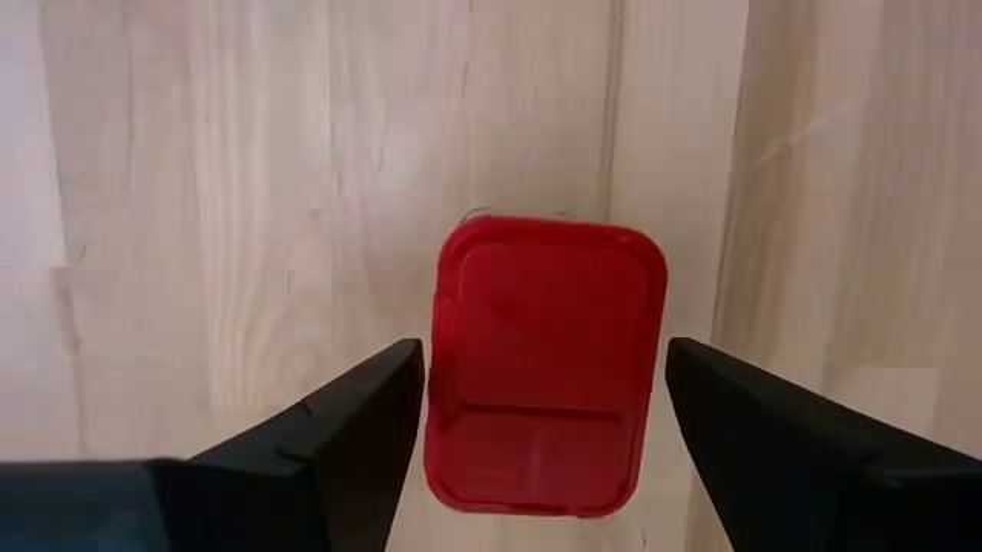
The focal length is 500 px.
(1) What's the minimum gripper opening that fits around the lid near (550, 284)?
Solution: 4.7 cm
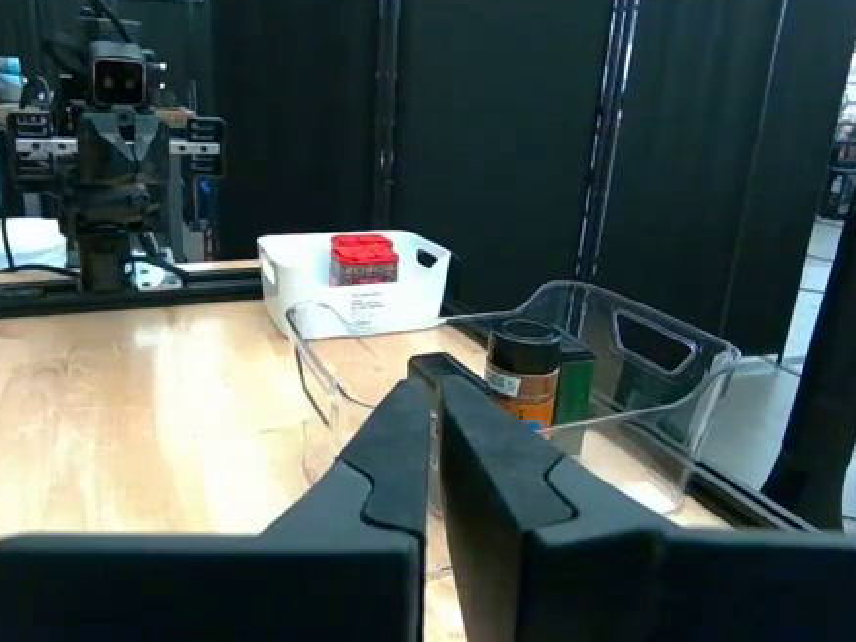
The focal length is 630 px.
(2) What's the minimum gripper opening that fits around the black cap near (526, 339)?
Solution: 4.1 cm
